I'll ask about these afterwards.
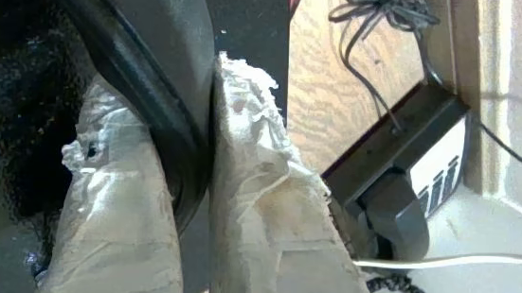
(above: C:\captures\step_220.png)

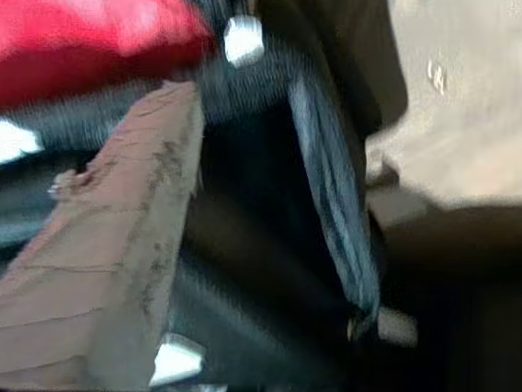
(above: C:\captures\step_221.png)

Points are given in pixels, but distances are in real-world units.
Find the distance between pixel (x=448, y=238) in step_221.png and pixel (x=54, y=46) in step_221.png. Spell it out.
fifteen inches
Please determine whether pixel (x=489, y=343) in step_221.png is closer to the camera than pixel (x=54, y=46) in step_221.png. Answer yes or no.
no
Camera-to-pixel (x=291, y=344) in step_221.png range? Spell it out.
ten inches
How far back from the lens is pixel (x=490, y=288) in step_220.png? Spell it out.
thirty-one inches
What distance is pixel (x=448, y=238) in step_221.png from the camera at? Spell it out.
nineteen inches
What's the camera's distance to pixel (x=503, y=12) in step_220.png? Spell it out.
twenty inches
